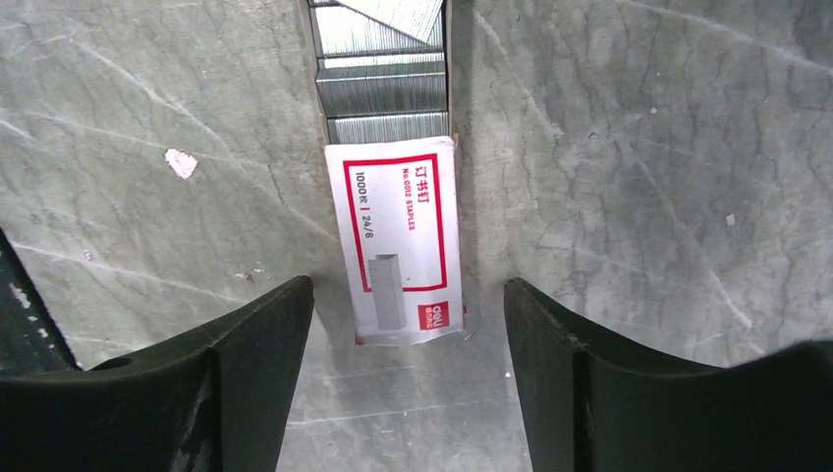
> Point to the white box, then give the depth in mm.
(403, 241), 126 millimetres
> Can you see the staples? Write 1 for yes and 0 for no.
1
